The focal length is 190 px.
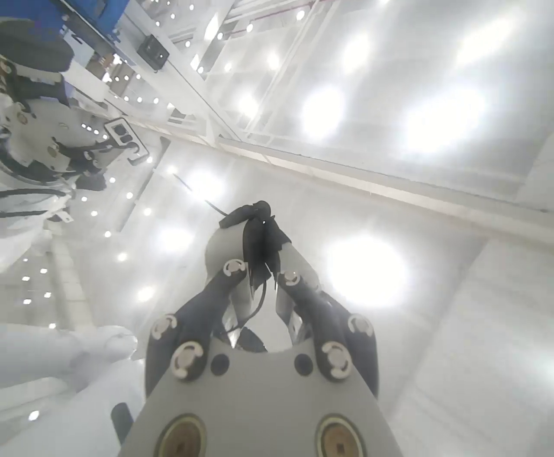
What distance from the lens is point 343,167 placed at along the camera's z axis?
3.77m

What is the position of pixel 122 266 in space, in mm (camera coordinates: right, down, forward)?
(-4213, 1150, 5660)

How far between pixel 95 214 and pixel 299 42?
7.48 metres

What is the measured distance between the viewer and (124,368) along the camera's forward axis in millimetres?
417

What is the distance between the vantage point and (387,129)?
354.3cm

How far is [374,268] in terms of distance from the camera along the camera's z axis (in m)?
4.17

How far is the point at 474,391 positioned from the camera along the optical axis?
3.21 m

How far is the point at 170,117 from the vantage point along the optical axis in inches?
233.72

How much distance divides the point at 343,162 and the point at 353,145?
37.0 cm

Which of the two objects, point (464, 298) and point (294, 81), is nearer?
point (464, 298)

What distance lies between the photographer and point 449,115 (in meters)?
3.15

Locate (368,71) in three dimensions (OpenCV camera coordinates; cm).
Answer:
(196.8, -300.4, 372.3)

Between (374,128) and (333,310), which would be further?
(374,128)

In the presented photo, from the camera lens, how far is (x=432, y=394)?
3.64 meters

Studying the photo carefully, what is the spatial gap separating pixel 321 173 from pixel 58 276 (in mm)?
7607

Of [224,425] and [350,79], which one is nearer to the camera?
[224,425]

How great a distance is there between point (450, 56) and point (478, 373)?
5.23 metres
